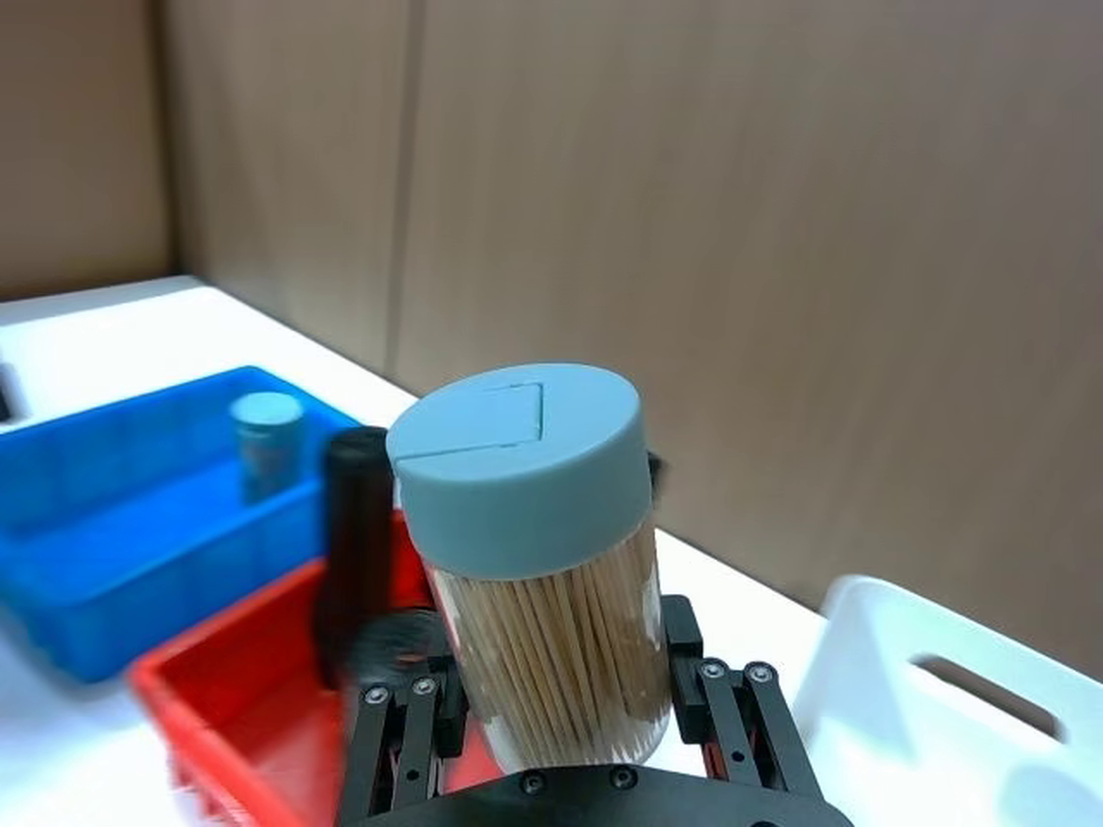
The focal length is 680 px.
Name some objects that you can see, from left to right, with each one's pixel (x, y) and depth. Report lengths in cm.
blue plastic bin: [128, 524]; 49.4 cm
red plastic basket: [242, 710]; 37.5 cm
white plastic bin: [891, 743]; 42.3 cm

